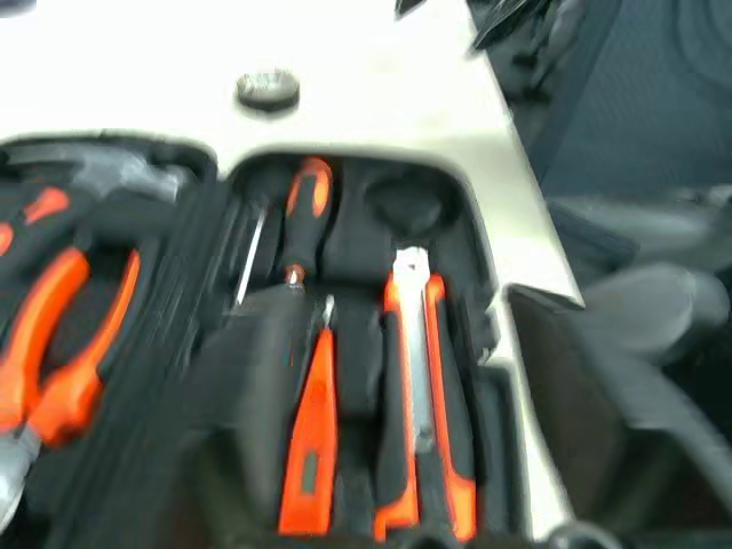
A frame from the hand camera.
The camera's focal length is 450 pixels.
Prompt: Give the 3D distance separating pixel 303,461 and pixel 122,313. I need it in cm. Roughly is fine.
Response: 10 cm.

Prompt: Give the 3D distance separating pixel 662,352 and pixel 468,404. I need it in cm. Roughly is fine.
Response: 27 cm.

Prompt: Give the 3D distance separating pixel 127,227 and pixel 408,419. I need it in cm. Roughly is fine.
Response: 17 cm.

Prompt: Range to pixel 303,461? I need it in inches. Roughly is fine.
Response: 6 in.

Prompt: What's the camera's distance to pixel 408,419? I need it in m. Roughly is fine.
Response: 0.18 m.

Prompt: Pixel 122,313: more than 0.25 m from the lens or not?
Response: No.

